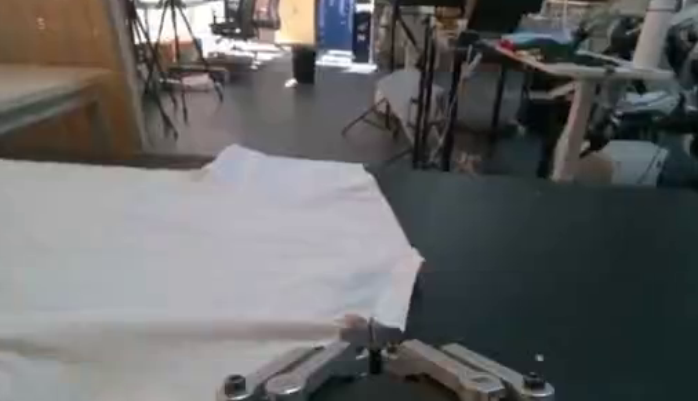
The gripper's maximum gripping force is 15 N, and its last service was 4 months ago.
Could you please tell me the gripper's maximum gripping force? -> The gripper's maximum gripping force is 15 N.
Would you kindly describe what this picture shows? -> A metal gripper is at the edge of a pale piece of fabric spread on a dark tabletop, with a cluttered workspace behind it.
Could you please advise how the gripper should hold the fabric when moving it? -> Pinch an edge and lift gently.
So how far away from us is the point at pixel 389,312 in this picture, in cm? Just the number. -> 31.6
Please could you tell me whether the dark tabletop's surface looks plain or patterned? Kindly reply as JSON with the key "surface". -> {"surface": "plain"}
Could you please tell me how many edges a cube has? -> Twelve edges.
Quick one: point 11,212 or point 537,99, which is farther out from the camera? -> point 537,99
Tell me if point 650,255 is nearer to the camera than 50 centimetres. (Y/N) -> Y
